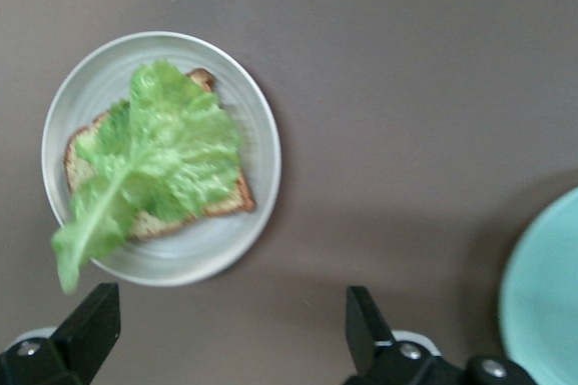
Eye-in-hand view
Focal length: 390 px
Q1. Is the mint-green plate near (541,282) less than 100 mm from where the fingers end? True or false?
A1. false

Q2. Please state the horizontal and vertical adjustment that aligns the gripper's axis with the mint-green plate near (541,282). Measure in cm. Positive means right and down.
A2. [20.7, 4.3]

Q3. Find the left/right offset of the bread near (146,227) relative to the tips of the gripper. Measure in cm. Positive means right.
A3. -7.9

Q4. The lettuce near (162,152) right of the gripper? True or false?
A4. false

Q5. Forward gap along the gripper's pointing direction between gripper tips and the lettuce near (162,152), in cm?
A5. 12.1

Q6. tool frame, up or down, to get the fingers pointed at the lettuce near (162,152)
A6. up

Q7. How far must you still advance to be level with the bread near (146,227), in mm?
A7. 142

